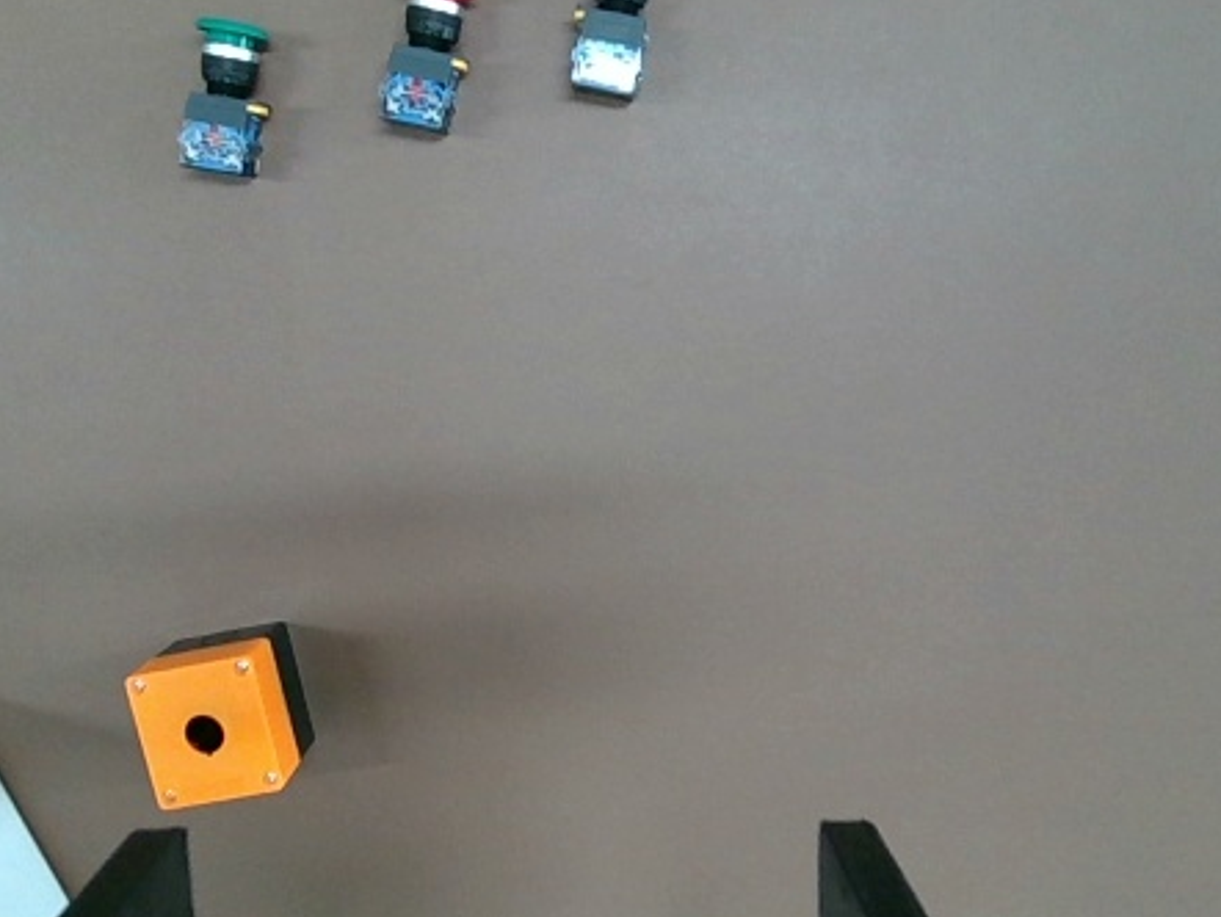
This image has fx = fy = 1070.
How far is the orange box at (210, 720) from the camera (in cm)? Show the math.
Actual size ≈ 8.7 cm
Endpoints: (139, 737), (301, 699)
Apparent size = √((301 − 139)² + (737 − 699)²) = 166 px
Depth = focal length × actual size / apparent size = 1070 × 8.7 / 166 = 56.1 cm
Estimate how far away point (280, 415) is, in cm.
61.2
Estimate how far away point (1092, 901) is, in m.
0.640
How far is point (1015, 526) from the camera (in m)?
0.608
